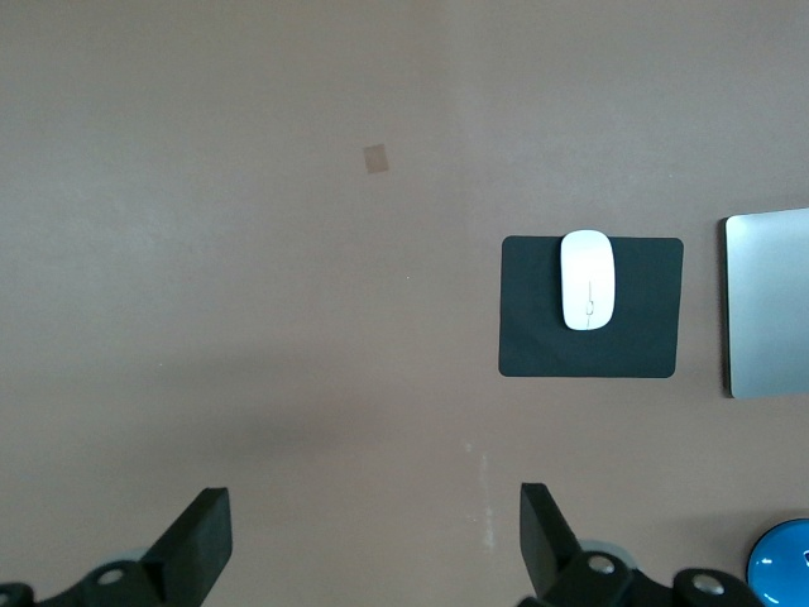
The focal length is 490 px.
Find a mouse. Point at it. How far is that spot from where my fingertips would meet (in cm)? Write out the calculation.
Where the fingertips would meet: pixel (377, 494), depth ≈ 16.4 cm
Mouse: pixel (588, 262), depth ≈ 53.9 cm
Ahead = object depth - fingertip depth = 53.9 - 16.4 = 37.5 cm
Right of the fingertips ≈ 20.9 cm
Down from the fingertips ≈ -11.4 cm
Total distance = sqrt(ahead^2 + right^2 + down^2) = sqrt(37.5^2 + 20.9^2 + (-11.4)^2) = 44.4 cm
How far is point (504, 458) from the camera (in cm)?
58.3
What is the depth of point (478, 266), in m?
0.56
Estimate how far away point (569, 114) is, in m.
0.54
